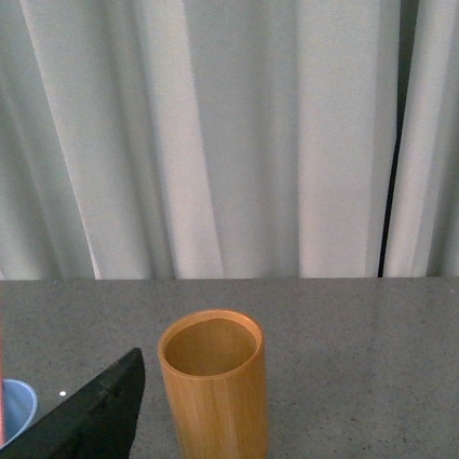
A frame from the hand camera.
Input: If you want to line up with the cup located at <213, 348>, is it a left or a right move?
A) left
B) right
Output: A
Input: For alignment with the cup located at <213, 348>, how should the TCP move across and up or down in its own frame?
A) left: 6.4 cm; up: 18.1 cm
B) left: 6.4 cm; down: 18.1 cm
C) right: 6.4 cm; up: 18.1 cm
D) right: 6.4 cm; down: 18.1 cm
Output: B
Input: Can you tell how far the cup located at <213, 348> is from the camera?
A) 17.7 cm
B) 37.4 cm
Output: B
